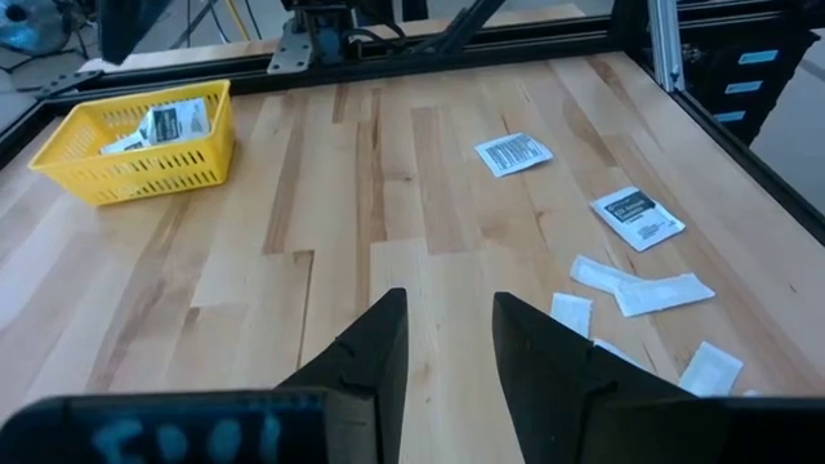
- Position of the strip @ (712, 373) w.r.t. the fingertips, camera axes x right, y down, z forward, in inches.
= (6.2, 2.3, 4.8)
